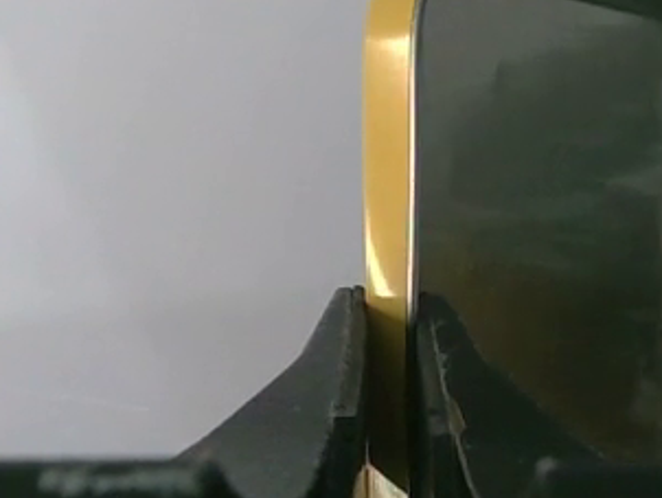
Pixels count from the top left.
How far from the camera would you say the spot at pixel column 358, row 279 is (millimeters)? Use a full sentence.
The depth of the spot at pixel column 358, row 279 is 878 millimeters.

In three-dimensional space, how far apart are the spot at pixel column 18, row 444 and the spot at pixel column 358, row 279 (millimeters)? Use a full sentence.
The real-world distance between the spot at pixel column 18, row 444 and the spot at pixel column 358, row 279 is approximately 504 millimeters.

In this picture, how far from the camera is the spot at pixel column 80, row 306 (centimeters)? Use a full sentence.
The distance between the lens and the spot at pixel column 80, row 306 is 90.2 centimeters.

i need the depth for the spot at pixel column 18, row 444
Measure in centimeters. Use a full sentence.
From the lens, the spot at pixel column 18, row 444 is about 109.3 centimeters away.

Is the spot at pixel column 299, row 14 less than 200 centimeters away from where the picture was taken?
Yes

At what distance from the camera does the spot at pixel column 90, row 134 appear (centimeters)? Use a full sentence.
Along the camera's viewing axis, the spot at pixel column 90, row 134 is 74.0 centimeters out.

